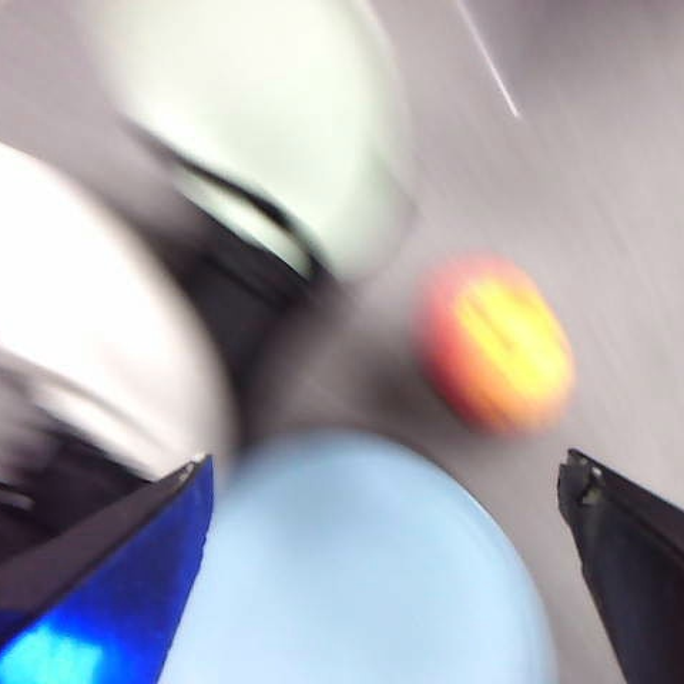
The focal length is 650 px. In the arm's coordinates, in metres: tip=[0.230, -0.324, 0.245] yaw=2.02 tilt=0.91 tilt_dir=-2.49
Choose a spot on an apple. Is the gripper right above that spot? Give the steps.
Apple: at (495, 344)
Where the gripper would land: (501, 621)
Offset right in the picture ≈ 0.014 m
Offset up in the picture ≈ 0.123 m
Picture right, in the arm's axes = (cos(yaw), sin(yaw)) = (cos(2.02), sin(2.02)) = (-0.434, 0.901)
Picture up, in the arm's axes = (-sin(yaw), cos(yaw)) = (-0.901, -0.434)
Move = offset right × picture right + offset up × picture up = 0.014 × (-0.434, 0.901) + 0.123 × (-0.901, -0.434) = (-0.117, -0.041) m
New position = tip + move = (0.230, -0.324) + (-0.117, -0.041) = (0.113, -0.365) m
Length of the move = √((-0.117)² + (-0.041)²) = 0.124 m
Lined up (within 0.02 m)? 0.124 ≥ 0.02, so no
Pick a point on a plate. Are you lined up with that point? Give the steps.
Plate: at (365, 572)
Where the gripper would land: (501, 621)
Offset right in the picture ≈ -0.070 m
Offset up in the picture ≈ 0.026 m
Picture right, in the arm's axes = (cos(yaw), sin(yaw)) = (cos(2.02), sin(2.02)) = (-0.434, 0.901)
Picture up, in the arm's axes = (-sin(yaw), cos(yaw)) = (-0.901, -0.434)
Move = offset right × picture right + offset up × picture up = -0.070 × (-0.434, 0.901) + 0.026 × (-0.901, -0.434) = (0.007, -0.074) m
New position = tip + move = (0.230, -0.324) + (0.007, -0.074) = (0.237, -0.398) m
Length of the move = √(0.007² + (-0.074)²) = 0.074 m
Lined up (within 0.02 m)? 0.074 ≥ 0.02, so no
